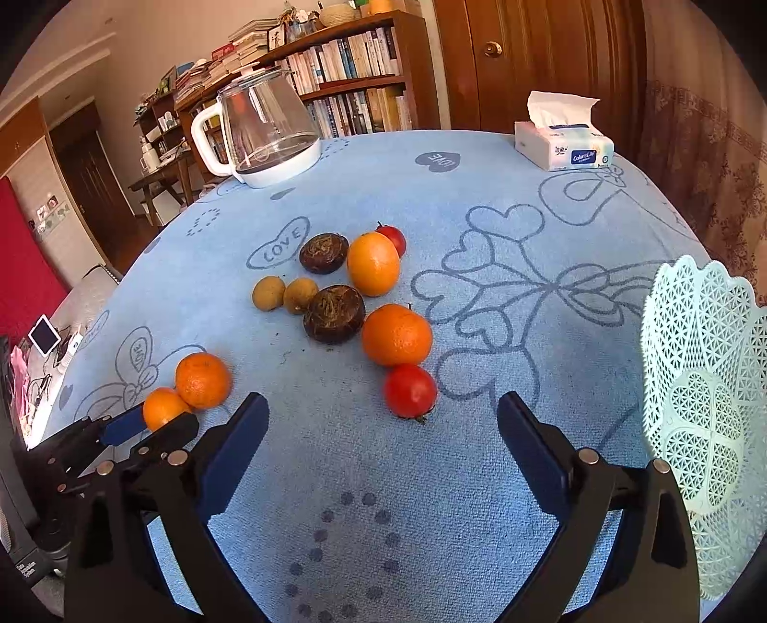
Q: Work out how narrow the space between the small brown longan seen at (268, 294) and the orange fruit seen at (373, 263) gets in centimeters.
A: 5.6
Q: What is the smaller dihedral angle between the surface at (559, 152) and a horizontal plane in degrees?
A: 86
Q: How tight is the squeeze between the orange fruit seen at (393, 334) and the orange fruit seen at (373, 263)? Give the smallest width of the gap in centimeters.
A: 3.6
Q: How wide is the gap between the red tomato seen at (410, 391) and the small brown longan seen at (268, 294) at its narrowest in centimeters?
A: 11.5
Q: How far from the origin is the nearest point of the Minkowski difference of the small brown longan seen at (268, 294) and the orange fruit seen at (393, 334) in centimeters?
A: 8.7
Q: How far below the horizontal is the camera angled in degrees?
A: 49
